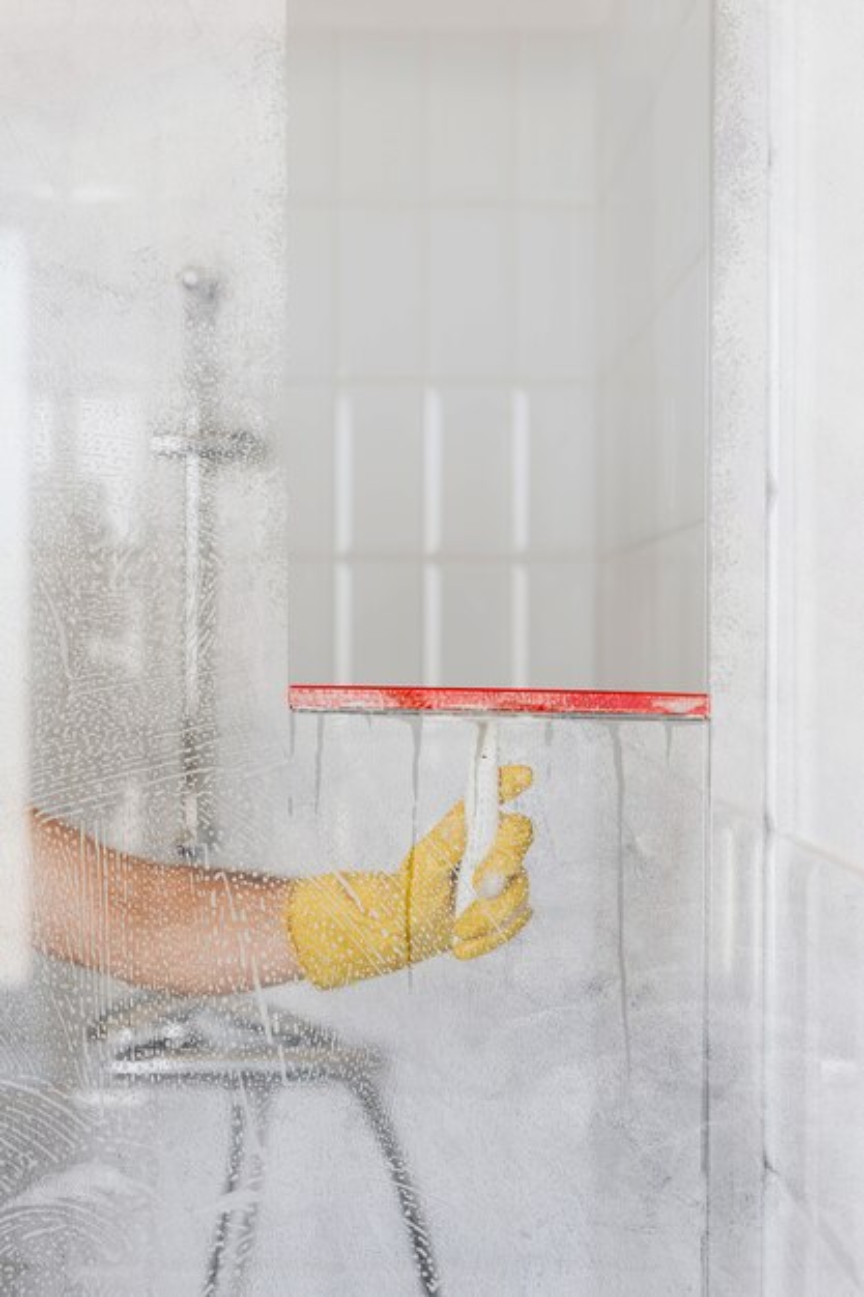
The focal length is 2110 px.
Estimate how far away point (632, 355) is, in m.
1.434
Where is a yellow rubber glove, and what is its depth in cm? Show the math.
Position in the image: (413, 902)
Edges: (297, 956), (529, 846)
Span in the image = √((529 − 297)² + (956 − 846)²) = 257 px
True span ≈ 17.5 cm
Distance = focal length × true span ÷ span in the image = 2110 × 17.5 ÷ 257 = 143.7 cm
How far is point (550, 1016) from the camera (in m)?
1.439
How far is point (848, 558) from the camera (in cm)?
137.7
